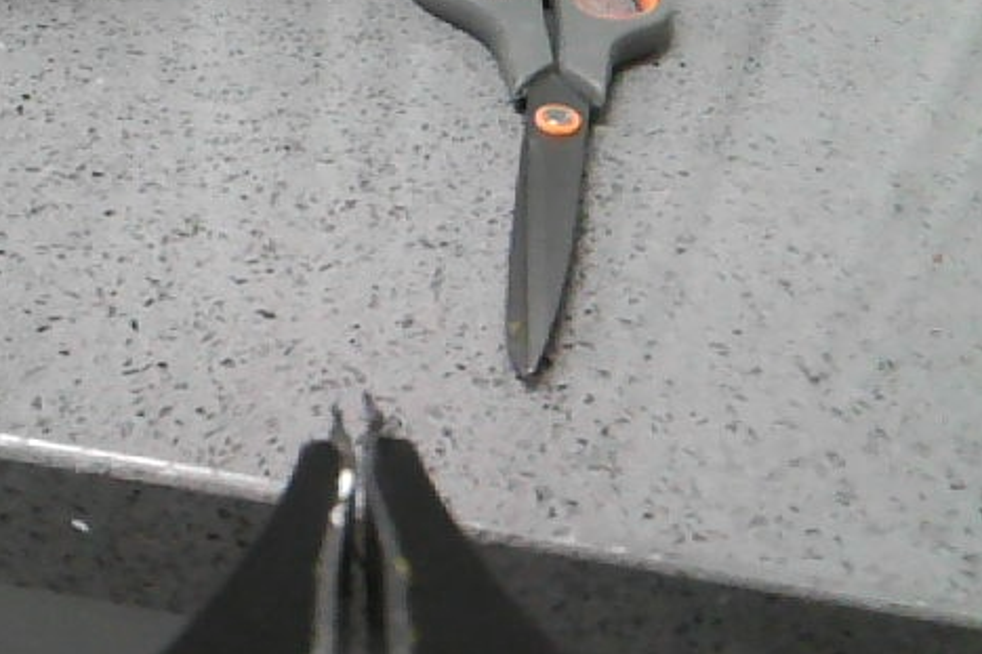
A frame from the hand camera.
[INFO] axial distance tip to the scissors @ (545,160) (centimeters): 13
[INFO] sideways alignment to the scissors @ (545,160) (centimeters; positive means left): -4
